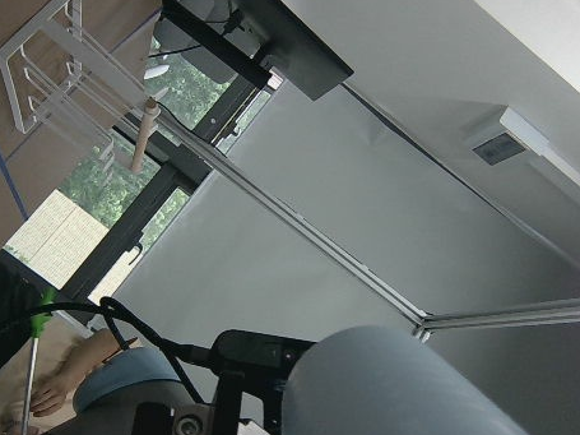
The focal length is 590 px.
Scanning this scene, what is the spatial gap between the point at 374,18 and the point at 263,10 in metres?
1.709

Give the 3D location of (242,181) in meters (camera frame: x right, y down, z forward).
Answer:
(-0.114, -0.086, 1.425)

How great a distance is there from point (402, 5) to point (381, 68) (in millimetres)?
415

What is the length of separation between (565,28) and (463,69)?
0.403 m

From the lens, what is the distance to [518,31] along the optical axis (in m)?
2.295

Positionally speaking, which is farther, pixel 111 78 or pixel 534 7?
pixel 534 7

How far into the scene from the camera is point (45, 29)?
2.222 feet

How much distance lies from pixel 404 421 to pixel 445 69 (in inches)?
103.69

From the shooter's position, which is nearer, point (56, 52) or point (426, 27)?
point (56, 52)

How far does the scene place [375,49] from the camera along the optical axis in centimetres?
277.5

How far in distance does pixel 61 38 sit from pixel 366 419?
638 mm

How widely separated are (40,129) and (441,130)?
2.350 m

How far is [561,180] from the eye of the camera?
2.716 metres

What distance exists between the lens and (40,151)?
1.024 metres

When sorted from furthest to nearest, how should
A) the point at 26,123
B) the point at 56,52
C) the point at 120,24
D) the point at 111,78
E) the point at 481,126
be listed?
the point at 481,126 → the point at 120,24 → the point at 26,123 → the point at 56,52 → the point at 111,78

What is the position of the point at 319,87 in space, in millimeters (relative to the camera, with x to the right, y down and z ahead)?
(59, -266, 1225)

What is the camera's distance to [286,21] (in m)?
0.999

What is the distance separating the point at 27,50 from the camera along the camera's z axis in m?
0.710

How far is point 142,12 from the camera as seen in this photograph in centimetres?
100.5

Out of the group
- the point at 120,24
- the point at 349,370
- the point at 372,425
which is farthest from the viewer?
the point at 120,24

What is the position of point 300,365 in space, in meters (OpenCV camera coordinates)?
(0.004, 0.058, 0.233)

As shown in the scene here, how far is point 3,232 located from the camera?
116.4 centimetres

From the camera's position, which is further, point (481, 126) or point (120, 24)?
point (481, 126)
